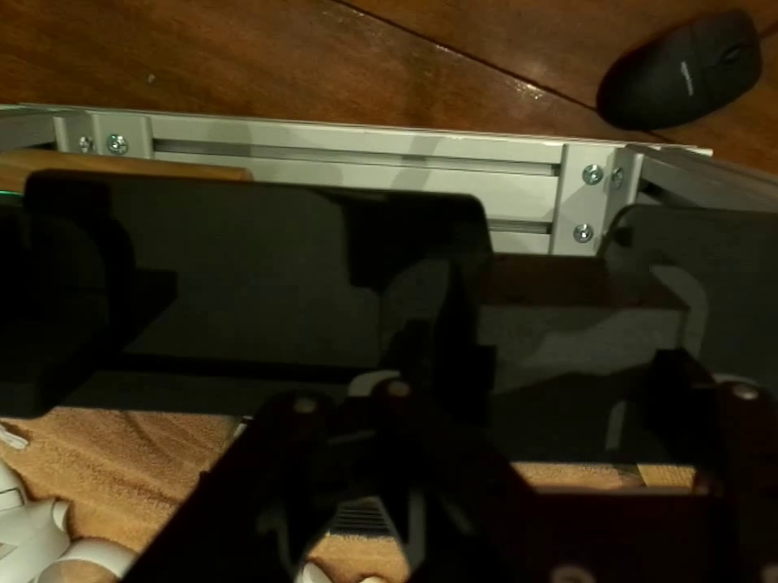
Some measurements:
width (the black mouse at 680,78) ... 6.0 cm.
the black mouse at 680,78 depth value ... 39.1 cm.
